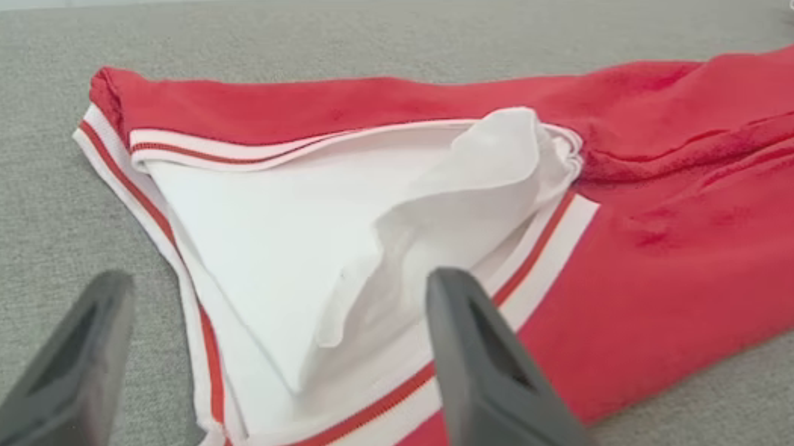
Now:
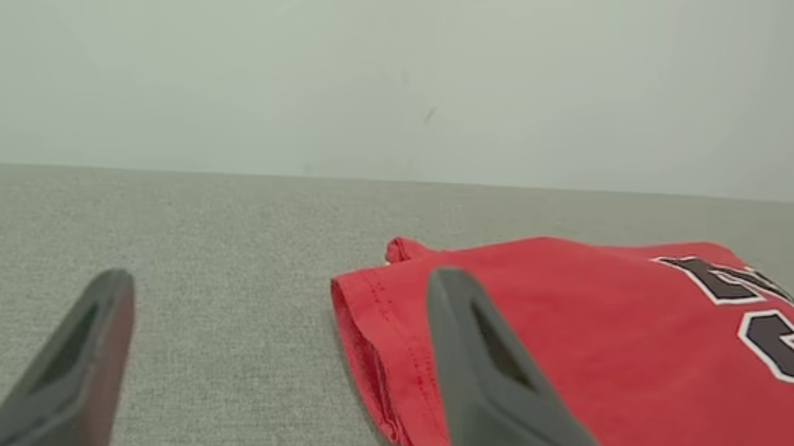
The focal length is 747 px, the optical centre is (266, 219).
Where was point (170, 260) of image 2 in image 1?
out of view
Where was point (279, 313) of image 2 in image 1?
out of view
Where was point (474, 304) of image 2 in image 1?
on the gripper
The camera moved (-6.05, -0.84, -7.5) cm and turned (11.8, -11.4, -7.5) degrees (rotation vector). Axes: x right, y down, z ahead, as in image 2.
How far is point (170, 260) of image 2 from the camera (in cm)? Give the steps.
Same point in image 1: out of view, so can't triangulate
Estimated depth ≈ 36.5 cm
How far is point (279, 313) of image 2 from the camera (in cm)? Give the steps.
Same point in image 1: out of view, so can't triangulate
Estimated depth ≈ 32.9 cm
